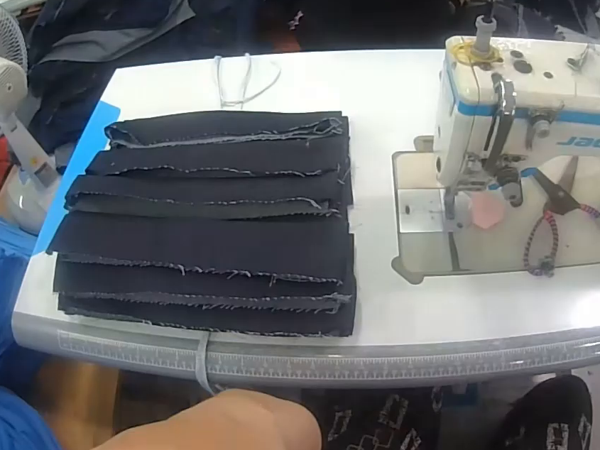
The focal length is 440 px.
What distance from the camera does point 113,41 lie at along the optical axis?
938 millimetres

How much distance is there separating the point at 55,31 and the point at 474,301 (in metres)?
1.059

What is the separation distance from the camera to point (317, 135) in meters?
0.534

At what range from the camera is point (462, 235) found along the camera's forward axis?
1.636 feet

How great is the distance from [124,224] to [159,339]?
0.444 feet

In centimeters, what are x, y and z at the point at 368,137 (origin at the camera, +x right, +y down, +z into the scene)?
(9.4, -12.0, 58.9)

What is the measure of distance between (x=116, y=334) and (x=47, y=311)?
100 millimetres

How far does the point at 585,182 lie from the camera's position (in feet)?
1.633

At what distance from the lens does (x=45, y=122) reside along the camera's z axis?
36.08 inches

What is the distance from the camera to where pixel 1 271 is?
52.4cm

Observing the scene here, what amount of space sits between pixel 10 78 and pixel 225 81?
40.5cm

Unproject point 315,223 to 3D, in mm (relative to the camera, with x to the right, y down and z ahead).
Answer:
(16, -2, 455)

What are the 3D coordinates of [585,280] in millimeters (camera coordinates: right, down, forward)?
(334, 75, 434)

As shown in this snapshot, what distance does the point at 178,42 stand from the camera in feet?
3.412

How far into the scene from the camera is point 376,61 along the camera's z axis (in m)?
0.682

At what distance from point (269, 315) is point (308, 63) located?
0.448 m

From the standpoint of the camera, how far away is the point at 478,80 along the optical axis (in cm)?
32.7

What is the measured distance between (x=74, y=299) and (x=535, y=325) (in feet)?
1.701
